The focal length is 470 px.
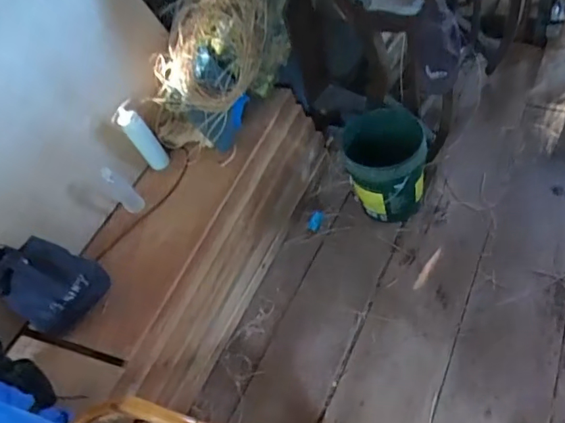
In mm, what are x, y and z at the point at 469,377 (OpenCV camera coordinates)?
(525, 469, 1231)

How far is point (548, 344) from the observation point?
1209 mm

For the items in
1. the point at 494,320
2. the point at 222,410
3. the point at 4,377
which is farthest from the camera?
the point at 222,410

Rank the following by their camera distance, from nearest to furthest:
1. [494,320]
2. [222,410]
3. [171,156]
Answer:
[494,320], [222,410], [171,156]

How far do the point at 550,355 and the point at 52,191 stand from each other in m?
1.502

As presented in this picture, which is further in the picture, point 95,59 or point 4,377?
point 95,59

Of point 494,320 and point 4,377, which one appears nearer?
point 4,377

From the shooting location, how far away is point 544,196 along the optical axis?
1.502 m

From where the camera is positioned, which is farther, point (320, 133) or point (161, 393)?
point (320, 133)

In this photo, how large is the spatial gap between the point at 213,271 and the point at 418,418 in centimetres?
77.4

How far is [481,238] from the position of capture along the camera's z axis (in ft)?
4.826

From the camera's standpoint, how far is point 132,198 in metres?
1.622

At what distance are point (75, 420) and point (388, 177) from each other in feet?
3.324

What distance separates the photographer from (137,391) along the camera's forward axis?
1401 mm

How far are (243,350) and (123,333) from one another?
13.26 inches

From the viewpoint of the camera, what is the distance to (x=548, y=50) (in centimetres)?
176.5

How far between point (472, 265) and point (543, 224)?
11.33 inches

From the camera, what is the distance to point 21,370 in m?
1.206

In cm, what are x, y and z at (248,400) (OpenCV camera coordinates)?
(-8.7, 54.8, 139.0)

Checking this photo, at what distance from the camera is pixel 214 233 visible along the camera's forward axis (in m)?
1.612

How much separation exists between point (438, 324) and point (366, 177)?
1.672 feet

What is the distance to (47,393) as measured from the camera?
123.9cm

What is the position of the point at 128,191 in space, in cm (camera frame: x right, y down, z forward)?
(-45.8, -6.0, 159.7)
